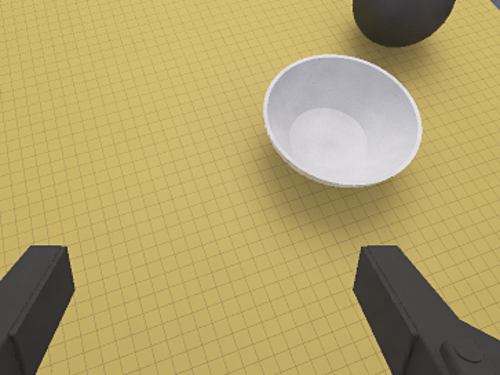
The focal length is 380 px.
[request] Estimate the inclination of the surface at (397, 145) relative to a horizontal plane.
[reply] 58°
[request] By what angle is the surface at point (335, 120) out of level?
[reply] 0°
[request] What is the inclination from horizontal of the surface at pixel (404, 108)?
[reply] 70°
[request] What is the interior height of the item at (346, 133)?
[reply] 0.029 m
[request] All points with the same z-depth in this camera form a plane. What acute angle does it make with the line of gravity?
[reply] 65°
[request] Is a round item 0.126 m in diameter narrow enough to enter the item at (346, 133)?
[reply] no
